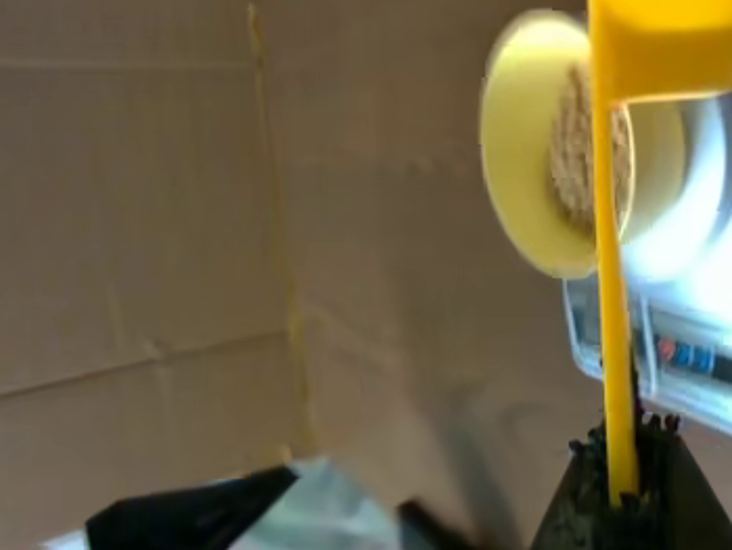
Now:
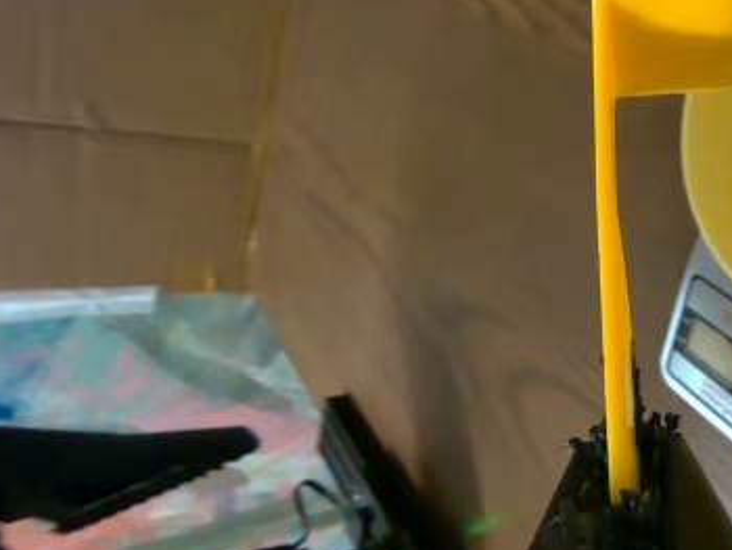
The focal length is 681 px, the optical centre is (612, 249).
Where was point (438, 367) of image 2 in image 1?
[461, 440]
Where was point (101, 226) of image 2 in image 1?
[188, 435]
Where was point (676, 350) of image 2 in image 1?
[580, 344]
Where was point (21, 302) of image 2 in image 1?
hidden
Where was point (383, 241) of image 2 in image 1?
[398, 362]
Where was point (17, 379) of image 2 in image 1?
out of view
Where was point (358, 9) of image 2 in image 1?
[331, 194]
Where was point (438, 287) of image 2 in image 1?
[442, 378]
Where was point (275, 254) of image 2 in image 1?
[329, 411]
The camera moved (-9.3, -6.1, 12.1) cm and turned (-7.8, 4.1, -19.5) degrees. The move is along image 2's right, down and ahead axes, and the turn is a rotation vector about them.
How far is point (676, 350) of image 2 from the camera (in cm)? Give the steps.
Same point in image 1: (580, 344)
Lens distortion: small
Corrected for the turn = (580, 344) rotated by (7.8, -4.1, 19.5) degrees = (518, 228)
Disparity in x = 518 - 676 = -158 px
Pixels from centre = 518 - 612 = -94 px
Depth = (focal length · move right - pixels from centre · move ahead) / disparity = (681 · (-9.3) - (-94) · 12.1) / (-158) = (-6333.3 - (-1137.4)) / (-158) = -5195.9 / (-158) = 32.9 cm
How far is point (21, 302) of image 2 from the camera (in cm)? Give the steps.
Same point in image 1: hidden, so can't triangulate
Depth by eye ≈ 78.5 cm
